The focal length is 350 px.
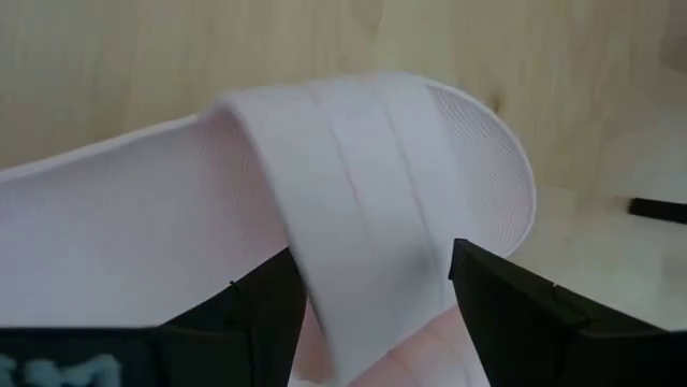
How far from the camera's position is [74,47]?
0.123 meters

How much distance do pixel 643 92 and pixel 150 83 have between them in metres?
0.283

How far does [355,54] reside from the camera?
0.157 m

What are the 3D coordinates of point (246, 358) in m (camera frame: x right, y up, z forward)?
(-0.017, -0.027, 0.058)

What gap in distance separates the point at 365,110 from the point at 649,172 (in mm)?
233

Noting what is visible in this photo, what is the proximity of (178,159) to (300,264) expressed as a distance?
0.079 meters

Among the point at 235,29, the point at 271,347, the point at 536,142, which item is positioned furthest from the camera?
the point at 536,142

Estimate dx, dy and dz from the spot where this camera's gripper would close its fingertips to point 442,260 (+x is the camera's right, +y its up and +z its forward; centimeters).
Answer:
(2.4, -0.5, 1.4)

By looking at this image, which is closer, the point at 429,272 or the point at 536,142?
the point at 429,272

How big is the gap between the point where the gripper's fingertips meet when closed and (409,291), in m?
0.019

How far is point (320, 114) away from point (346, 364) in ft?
0.251

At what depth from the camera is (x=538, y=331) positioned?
0.064 metres

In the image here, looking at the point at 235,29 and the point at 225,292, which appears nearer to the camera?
the point at 225,292

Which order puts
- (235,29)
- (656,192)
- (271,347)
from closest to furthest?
(271,347) < (235,29) < (656,192)

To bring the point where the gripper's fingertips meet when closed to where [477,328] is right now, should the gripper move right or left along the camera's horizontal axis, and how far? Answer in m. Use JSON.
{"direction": "right", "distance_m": 0.023}

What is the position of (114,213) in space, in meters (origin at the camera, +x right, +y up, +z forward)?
(-0.089, -0.007, 0.132)

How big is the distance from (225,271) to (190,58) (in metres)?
0.088

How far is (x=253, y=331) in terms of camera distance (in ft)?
0.198

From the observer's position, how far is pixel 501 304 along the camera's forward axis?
7.6 cm

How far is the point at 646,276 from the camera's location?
0.796ft

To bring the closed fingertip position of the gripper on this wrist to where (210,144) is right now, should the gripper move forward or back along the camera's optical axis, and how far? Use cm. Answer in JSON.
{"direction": "forward", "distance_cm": 3.1}

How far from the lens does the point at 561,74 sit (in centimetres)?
19.7

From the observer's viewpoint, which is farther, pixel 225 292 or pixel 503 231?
pixel 503 231

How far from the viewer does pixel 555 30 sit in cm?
19.2

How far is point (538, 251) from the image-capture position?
0.679 feet

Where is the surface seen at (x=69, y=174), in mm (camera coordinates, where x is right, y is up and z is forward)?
(-102, 8, 127)

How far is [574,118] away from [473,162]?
0.329 feet
